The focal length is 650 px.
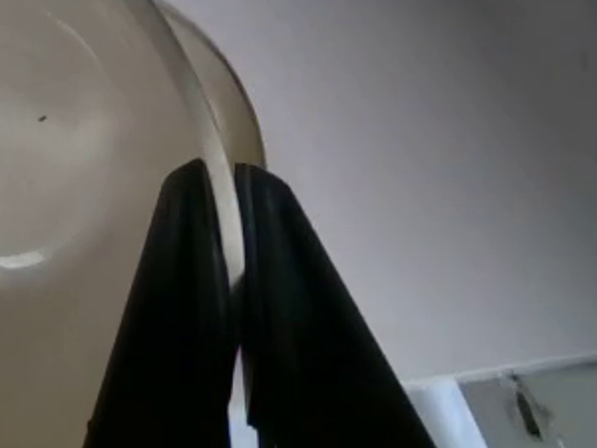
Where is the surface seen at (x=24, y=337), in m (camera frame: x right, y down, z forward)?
(-0.076, 0.032, 0.173)

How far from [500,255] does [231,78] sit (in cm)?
9.8

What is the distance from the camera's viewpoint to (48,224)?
0.179m

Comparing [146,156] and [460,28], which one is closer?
[146,156]

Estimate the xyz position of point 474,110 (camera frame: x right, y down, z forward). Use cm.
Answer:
(5.2, -3.5, 20.8)

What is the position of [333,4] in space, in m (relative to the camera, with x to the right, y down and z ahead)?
(0.011, -0.073, 0.220)

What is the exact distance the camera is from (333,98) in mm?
211

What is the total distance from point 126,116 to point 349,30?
0.290 feet

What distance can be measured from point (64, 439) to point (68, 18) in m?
0.106

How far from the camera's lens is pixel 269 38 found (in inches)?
8.55

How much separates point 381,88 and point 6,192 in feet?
0.391

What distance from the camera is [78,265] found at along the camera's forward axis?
6.90 inches

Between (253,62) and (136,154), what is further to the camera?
(253,62)

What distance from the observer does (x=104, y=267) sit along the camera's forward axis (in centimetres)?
17.1

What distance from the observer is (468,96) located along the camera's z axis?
209 mm

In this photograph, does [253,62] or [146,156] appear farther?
[253,62]

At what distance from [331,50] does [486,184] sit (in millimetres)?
64

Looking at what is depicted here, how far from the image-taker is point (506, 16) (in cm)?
21.5

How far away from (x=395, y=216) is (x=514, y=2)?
7.8 cm

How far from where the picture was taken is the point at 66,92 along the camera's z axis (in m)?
0.167

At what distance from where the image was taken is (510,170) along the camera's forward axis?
0.665 ft
